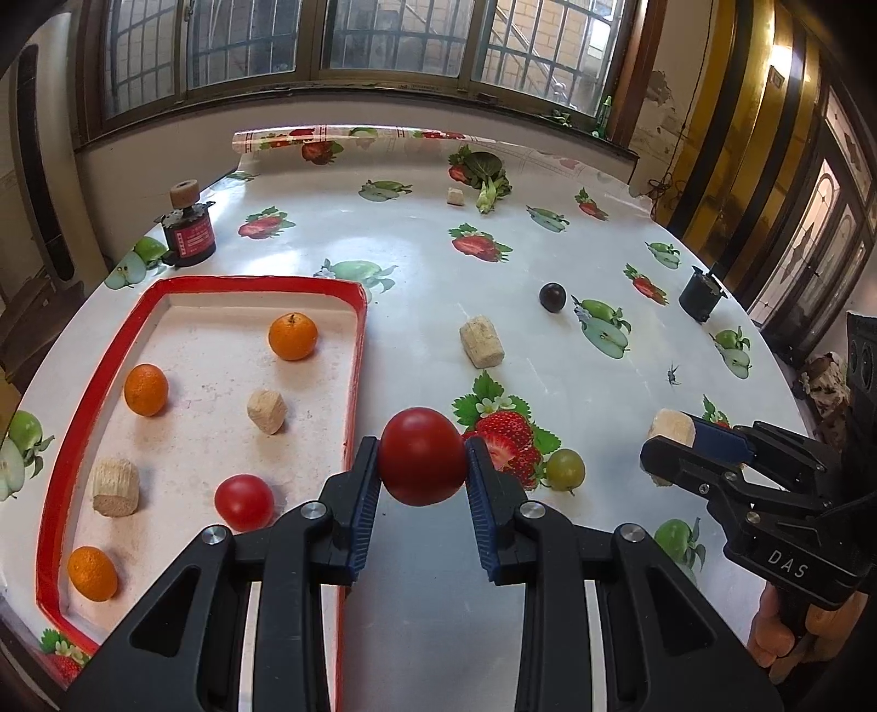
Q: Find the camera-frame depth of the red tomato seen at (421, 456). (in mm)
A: The camera is 104 millimetres from the red tomato seen at (421, 456).
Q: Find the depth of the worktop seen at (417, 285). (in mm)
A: The camera is 317 millimetres from the worktop seen at (417, 285).
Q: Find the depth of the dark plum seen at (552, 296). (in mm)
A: The camera is 308 millimetres from the dark plum seen at (552, 296).
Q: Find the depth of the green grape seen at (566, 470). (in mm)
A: The camera is 187 millimetres from the green grape seen at (566, 470).
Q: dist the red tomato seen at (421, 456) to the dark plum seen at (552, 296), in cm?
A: Approximately 25.8 centimetres.
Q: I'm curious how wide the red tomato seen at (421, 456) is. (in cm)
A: It measures about 3.0 centimetres.
